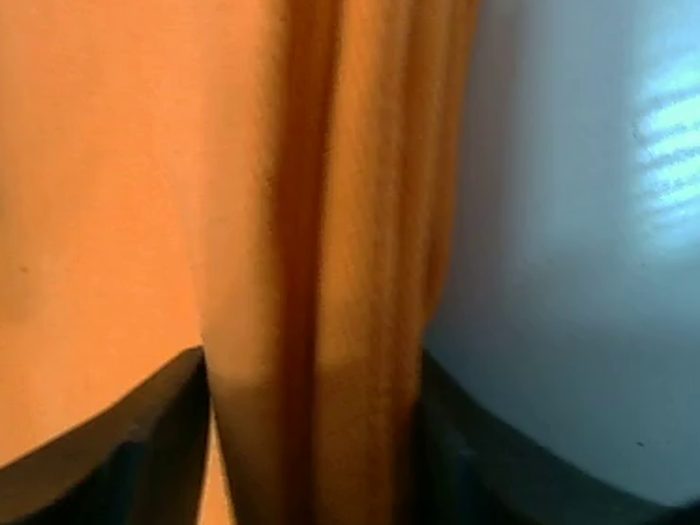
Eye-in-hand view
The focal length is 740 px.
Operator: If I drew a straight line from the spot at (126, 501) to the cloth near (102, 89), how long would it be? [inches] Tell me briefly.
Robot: roughly 4.1 inches
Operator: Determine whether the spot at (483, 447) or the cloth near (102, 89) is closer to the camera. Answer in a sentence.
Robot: The nearer one is the spot at (483, 447).
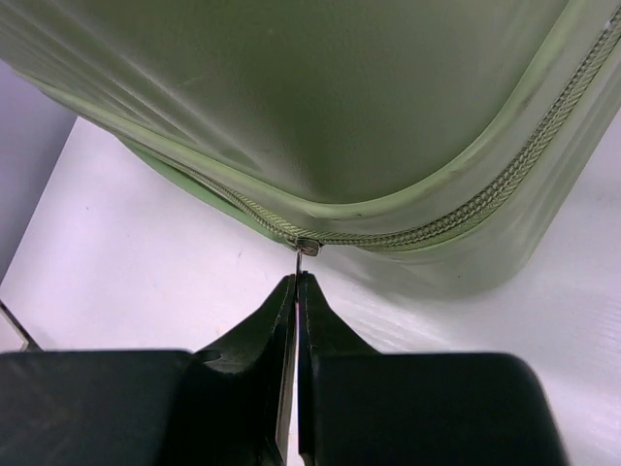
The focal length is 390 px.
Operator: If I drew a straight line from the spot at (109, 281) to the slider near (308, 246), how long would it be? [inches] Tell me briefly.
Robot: roughly 13.9 inches
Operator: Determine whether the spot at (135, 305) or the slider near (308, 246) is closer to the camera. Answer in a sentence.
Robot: The nearer one is the slider near (308, 246).
